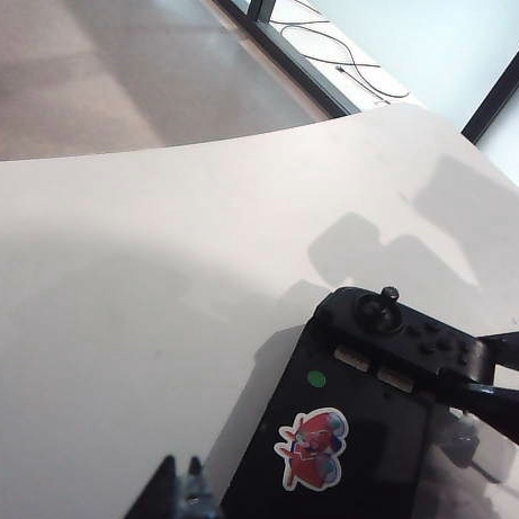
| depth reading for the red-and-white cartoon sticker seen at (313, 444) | 25.4cm |
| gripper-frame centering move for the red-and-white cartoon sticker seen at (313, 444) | 5.0cm to the right and 11.9cm down |
